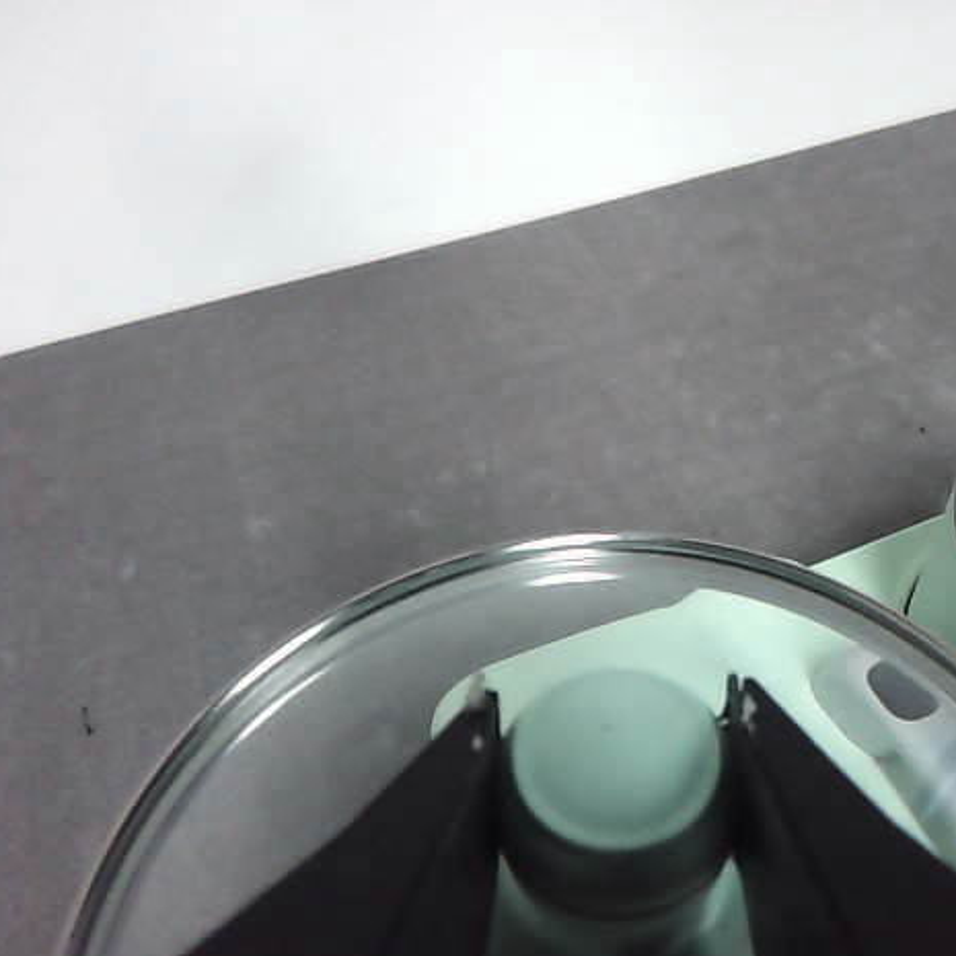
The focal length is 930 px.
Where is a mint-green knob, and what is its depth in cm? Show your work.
Position in the image: (615, 827)
Endpoints: (614, 671), (614, 915)
Size in pixels = 915 − 671 = 244 px
Real size ≈ 2.9 cm
Depth = focal length × real size / size in pixels = 930 × 2.9 / 244 = 11.1 cm
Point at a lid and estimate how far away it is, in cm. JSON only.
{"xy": [315, 730], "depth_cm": 16.8}
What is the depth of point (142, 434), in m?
0.53
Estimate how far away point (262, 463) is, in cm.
51.9
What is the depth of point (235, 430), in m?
0.54
